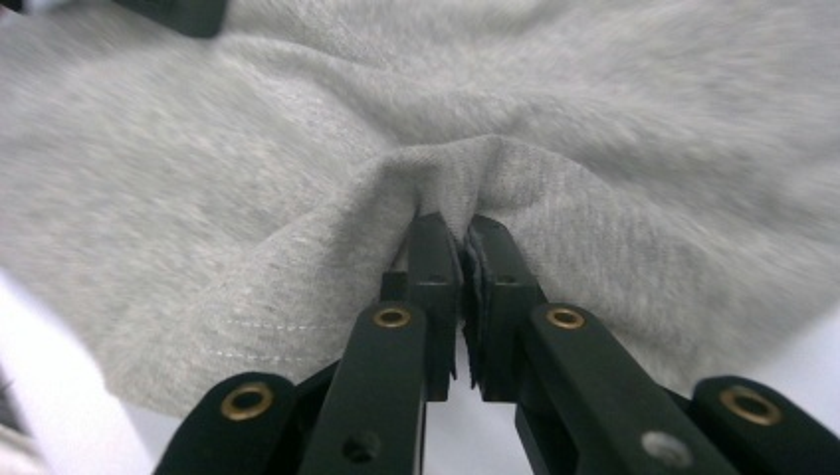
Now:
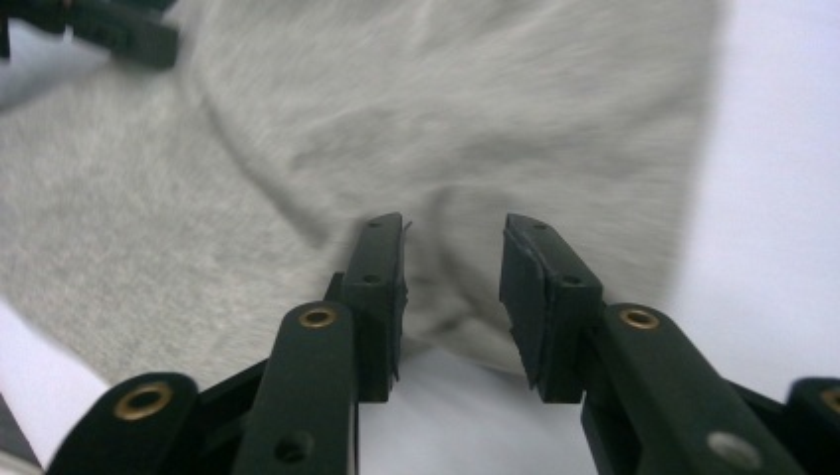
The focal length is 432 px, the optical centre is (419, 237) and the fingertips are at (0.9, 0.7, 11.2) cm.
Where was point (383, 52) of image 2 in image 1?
[476, 17]
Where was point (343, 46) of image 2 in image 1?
[426, 6]
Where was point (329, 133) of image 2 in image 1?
[409, 124]
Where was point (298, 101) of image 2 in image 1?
[371, 81]
